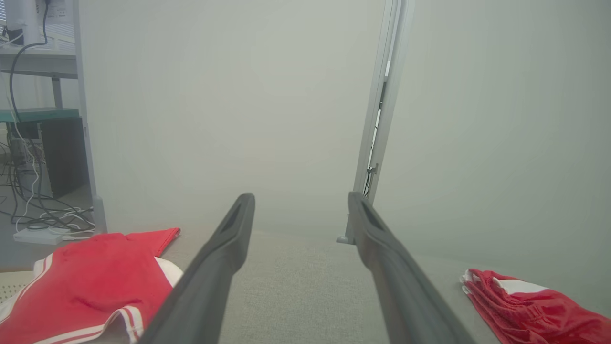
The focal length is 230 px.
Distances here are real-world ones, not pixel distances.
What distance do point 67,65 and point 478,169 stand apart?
141.6 centimetres

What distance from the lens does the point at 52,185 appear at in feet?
4.426

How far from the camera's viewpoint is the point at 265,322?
0.288 meters

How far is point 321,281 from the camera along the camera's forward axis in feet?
1.221

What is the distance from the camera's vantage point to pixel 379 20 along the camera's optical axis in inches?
25.01

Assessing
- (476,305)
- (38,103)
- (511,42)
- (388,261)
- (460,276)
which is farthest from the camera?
(38,103)

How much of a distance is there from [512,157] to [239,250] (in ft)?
2.834

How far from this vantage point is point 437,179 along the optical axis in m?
0.716

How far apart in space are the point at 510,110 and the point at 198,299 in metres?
0.863

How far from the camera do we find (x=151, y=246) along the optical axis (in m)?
0.402

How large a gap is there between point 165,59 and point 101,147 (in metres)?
0.422

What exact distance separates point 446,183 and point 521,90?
1.068 ft

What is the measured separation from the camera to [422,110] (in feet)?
2.225

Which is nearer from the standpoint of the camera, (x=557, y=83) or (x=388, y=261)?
(x=388, y=261)

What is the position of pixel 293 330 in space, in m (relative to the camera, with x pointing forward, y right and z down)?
(0.281, -0.011, 0.195)

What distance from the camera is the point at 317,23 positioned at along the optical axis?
0.657 m

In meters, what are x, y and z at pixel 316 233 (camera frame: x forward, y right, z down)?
(0.808, 0.045, 0.227)

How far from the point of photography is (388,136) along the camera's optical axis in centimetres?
71.0

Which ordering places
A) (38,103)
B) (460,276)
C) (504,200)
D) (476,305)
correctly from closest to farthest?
(476,305) < (460,276) < (504,200) < (38,103)

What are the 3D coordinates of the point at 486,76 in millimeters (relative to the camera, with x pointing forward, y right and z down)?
(632, 505, -251)

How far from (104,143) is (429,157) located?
1112 mm

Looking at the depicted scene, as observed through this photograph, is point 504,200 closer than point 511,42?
No
